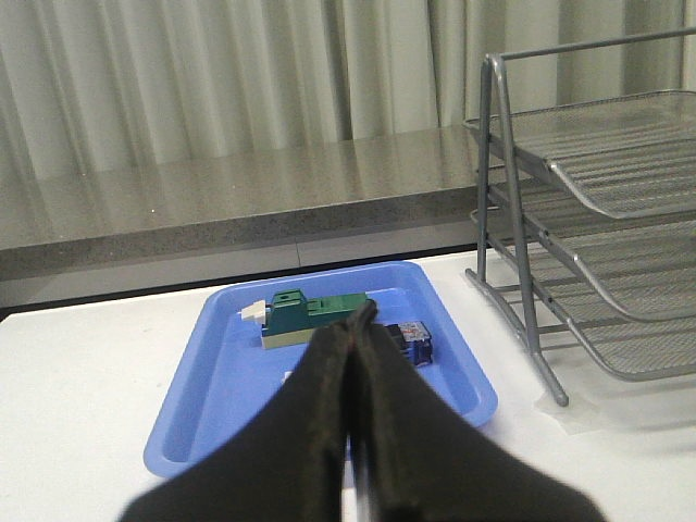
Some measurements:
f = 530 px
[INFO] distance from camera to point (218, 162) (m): 1.2
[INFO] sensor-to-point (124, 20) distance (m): 1.2
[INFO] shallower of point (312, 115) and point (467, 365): point (467, 365)
